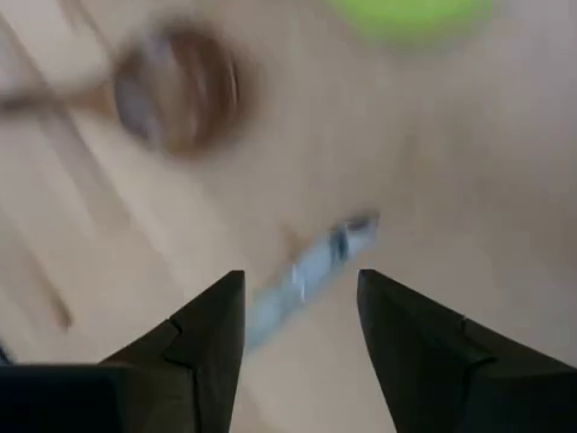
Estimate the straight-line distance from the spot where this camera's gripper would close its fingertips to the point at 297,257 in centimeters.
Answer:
7.6

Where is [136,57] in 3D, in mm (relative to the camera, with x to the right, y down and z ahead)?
(-71, -75, 178)

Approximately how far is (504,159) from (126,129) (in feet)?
0.555

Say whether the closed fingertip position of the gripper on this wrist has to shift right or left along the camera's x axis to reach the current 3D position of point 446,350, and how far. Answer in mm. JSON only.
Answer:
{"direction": "right", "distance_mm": 23}

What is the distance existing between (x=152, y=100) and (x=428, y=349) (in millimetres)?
161

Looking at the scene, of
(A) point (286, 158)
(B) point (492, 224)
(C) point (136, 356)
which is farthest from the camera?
(A) point (286, 158)

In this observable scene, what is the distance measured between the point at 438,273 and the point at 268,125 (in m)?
0.096

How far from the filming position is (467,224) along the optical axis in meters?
0.157

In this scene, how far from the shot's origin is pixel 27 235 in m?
0.248

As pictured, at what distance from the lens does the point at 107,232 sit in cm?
22.3

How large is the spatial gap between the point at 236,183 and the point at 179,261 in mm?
58

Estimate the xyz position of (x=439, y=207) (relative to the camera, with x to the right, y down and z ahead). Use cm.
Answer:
(6.0, -0.4, 15.9)

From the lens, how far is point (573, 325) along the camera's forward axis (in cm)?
15.4

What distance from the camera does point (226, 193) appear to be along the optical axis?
0.189m

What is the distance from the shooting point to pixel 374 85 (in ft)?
0.507

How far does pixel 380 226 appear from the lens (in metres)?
0.169

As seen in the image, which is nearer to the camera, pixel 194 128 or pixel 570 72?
pixel 570 72

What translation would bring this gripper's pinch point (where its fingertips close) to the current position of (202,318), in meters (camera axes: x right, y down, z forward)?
(-0.020, 0.000, -0.036)

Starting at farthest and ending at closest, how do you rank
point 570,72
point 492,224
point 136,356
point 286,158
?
1. point 286,158
2. point 492,224
3. point 570,72
4. point 136,356

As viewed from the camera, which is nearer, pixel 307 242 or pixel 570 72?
pixel 570 72

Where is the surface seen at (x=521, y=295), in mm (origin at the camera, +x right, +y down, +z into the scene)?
(91, 31, 157)

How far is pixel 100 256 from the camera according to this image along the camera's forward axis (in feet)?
0.753

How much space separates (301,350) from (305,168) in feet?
0.304

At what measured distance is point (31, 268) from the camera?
0.837 feet

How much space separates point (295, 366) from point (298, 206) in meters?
0.086

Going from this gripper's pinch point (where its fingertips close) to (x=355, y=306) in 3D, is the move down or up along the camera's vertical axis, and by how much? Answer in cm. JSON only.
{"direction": "down", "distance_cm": 2.2}
